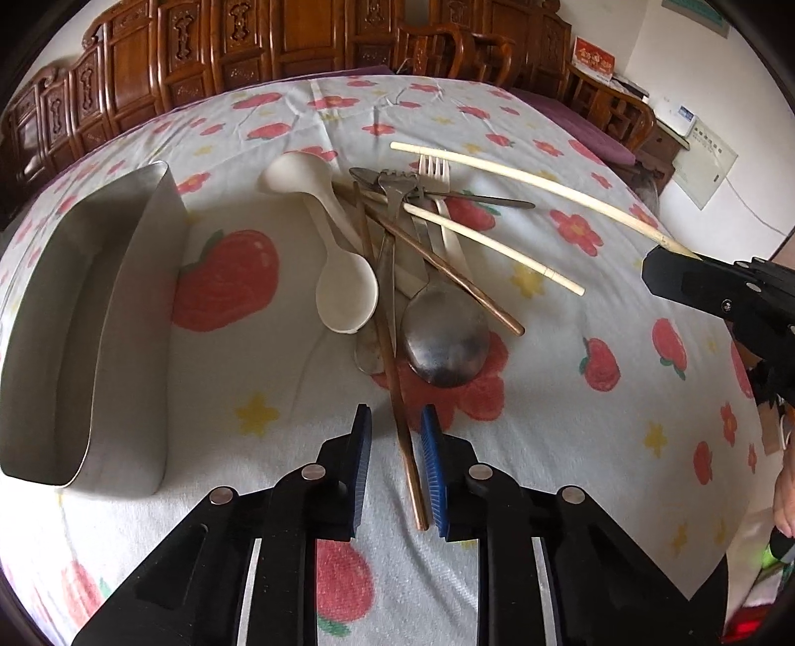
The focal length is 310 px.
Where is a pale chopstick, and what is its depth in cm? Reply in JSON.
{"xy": [492, 246], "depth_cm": 17.6}
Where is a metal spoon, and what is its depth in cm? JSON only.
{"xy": [445, 343], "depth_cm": 14.0}
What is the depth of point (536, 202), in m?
0.23
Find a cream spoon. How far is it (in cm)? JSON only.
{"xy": [343, 293], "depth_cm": 14.9}
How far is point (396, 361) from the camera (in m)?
0.14
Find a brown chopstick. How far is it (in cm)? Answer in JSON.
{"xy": [398, 393], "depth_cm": 13.5}
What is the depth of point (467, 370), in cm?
14.0
